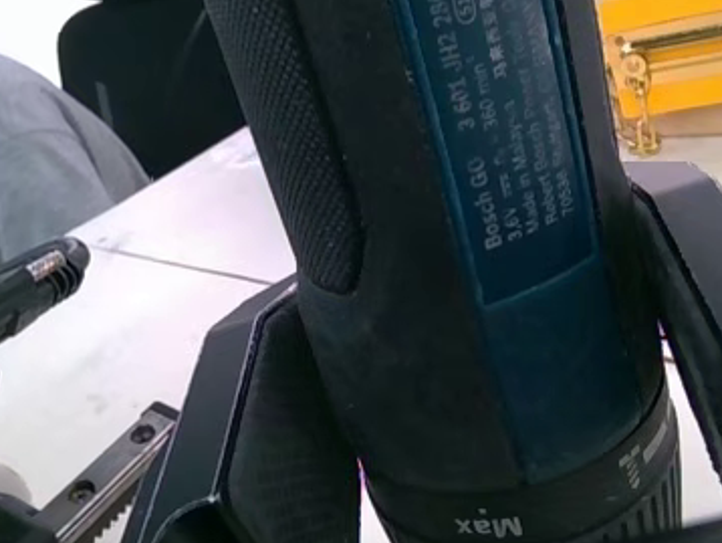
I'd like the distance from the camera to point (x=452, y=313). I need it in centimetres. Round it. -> Approximately 7 cm.
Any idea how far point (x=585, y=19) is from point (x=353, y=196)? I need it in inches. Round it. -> Approximately 1 in.
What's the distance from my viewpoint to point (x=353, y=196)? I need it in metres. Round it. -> Approximately 0.07 m.
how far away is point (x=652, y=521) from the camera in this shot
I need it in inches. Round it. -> Approximately 3 in.
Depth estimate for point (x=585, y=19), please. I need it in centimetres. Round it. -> Approximately 7 cm.
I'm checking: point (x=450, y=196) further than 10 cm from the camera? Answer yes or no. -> No.
